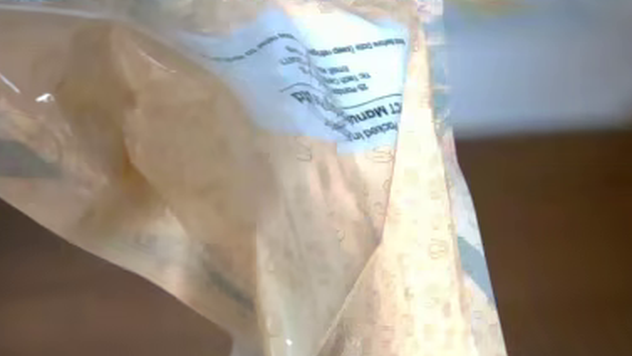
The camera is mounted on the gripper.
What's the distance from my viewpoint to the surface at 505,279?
0.427 m
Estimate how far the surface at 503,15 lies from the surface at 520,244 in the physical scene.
0.188 m
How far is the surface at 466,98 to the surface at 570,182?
0.126 m
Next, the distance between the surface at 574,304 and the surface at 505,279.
0.054 m
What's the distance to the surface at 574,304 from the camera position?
0.418 m
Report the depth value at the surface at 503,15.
0.347 m
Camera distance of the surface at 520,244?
0.441 m
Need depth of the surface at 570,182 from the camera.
0.469 m
